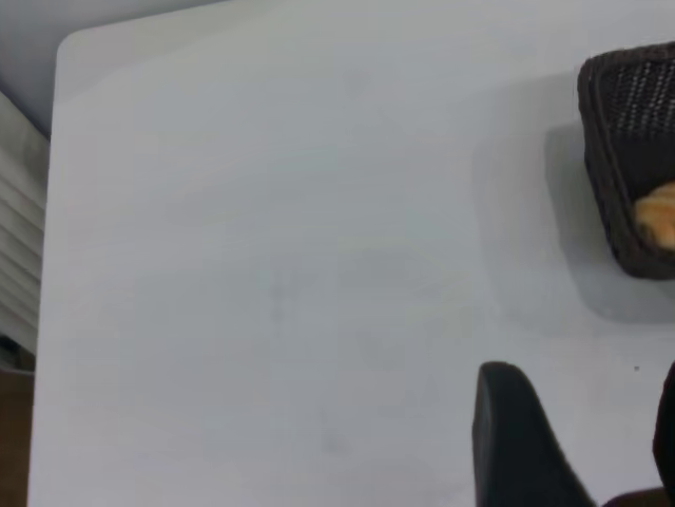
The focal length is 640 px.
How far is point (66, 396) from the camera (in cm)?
54.9
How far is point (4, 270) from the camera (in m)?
0.783
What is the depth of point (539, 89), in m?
0.632
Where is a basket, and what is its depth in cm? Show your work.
Location: (627, 85)
Opposite edges: (626, 50), (626, 273)
Span in the image = 273 − 50 = 223 px
True span ≈ 17.9 cm
Distance = focal length × true span / span in the image = 640 × 17.9 / 223 = 51.4 cm
